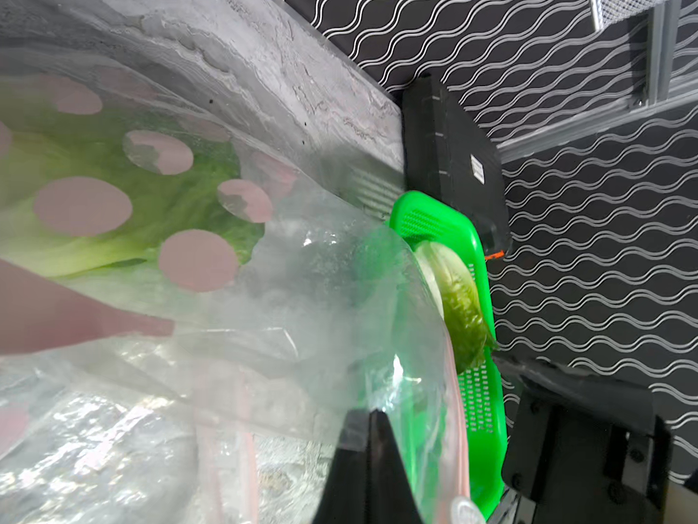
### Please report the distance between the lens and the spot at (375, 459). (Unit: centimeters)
The camera is 7.5 centimeters from the spot at (375, 459).

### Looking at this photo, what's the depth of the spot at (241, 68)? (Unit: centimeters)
Roughly 34.3 centimeters from the viewpoint.

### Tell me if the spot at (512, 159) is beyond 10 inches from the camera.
yep

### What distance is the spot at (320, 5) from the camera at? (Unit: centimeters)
Approximately 44.5 centimeters.

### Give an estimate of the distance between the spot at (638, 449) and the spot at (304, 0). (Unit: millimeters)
I get 552 millimeters.

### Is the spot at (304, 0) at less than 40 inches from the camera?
yep

